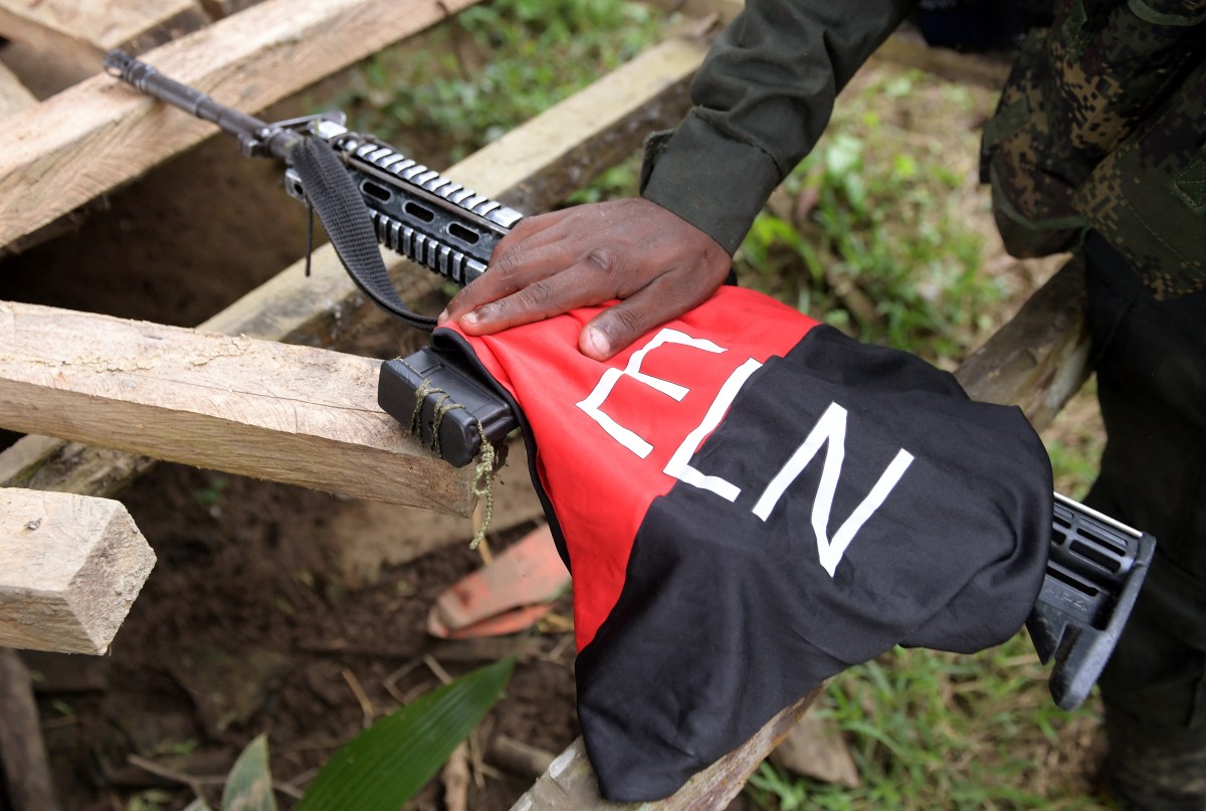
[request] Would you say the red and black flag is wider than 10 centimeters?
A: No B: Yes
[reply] B
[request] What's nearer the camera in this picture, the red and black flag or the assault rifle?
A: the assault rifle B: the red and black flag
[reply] B
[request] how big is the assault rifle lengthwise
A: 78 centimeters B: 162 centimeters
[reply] A
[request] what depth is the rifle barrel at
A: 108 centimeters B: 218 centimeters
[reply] A
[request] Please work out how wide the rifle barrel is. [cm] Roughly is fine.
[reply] 2 centimeters
